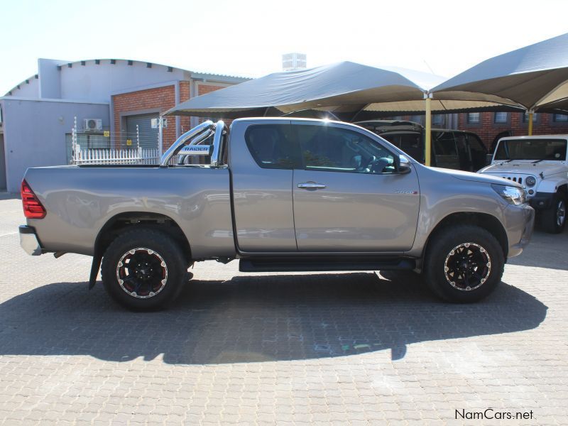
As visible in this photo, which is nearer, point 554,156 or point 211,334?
point 211,334

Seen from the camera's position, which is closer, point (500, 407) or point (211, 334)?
point (500, 407)

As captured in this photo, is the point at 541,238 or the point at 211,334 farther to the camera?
the point at 541,238

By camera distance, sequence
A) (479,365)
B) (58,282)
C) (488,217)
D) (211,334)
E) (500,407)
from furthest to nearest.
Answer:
1. (58,282)
2. (488,217)
3. (211,334)
4. (479,365)
5. (500,407)

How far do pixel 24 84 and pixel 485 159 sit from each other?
24.9 meters

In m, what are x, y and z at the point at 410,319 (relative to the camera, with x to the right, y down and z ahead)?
(1.26, 1.06, 5.39)

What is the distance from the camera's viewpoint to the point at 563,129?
1938 cm

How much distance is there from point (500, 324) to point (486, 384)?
1447 millimetres

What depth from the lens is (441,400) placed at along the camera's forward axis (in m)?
3.66

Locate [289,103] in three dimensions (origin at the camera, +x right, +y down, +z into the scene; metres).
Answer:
(0.14, -2.97, 14.63)

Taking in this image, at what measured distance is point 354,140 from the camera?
5.85 m

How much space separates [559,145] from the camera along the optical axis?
1162 centimetres

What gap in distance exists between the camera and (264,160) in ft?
18.6

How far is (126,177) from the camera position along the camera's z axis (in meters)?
5.47

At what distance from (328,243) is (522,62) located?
7.93m

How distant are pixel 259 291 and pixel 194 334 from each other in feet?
5.34

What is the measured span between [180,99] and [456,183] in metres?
15.8

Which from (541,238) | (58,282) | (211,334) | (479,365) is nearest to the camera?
(479,365)

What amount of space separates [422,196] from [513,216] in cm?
107

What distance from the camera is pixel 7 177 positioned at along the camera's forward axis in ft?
70.5

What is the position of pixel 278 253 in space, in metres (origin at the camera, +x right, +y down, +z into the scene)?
(-0.06, 0.42, 5.68)

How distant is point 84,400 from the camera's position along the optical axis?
3.70 meters

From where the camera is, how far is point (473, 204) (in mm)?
5719
